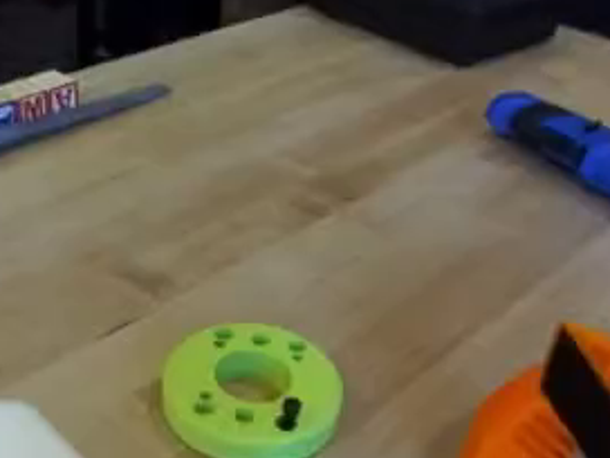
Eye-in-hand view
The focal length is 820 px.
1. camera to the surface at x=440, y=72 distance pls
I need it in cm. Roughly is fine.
84
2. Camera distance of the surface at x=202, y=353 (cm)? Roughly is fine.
41
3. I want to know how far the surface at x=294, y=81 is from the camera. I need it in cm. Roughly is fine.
78
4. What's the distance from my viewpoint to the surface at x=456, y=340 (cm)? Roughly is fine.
48
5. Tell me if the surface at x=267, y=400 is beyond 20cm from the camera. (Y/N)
Y.
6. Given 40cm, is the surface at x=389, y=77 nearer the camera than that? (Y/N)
N.
